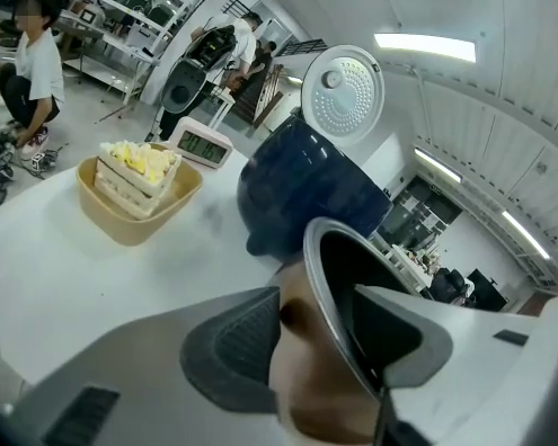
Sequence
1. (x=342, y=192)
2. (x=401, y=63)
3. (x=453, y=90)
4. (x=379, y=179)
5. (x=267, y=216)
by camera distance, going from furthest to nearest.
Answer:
(x=379, y=179) → (x=401, y=63) → (x=453, y=90) → (x=267, y=216) → (x=342, y=192)

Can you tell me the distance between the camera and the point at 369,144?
3102 millimetres

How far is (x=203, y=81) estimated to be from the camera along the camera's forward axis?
114.0cm

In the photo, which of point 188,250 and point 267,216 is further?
point 267,216

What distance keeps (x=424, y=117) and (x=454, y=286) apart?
3.027 meters

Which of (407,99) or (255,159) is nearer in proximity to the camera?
(255,159)

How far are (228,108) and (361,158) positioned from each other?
2.762 meters

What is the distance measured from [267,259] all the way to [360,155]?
12.276 ft

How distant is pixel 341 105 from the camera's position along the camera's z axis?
0.360 metres

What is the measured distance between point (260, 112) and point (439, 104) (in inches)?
179.72

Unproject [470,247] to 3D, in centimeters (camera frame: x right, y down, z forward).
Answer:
(467.2, 77.8, 261.4)

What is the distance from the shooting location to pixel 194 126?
1.059 ft

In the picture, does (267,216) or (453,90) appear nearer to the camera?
(267,216)

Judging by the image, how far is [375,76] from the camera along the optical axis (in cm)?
31.0

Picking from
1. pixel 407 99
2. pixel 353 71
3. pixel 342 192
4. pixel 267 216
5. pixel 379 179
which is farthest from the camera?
pixel 379 179

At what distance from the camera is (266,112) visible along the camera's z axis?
4.421 meters

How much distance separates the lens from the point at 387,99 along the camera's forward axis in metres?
2.593

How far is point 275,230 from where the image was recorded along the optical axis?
0.254 meters

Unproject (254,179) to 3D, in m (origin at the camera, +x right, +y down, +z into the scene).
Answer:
(-0.041, -0.068, 0.268)

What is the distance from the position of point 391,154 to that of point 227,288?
4326 millimetres

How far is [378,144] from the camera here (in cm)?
294.8

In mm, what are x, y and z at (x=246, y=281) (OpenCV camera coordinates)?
(-47, 81, 239)

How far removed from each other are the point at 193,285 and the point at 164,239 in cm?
6.9
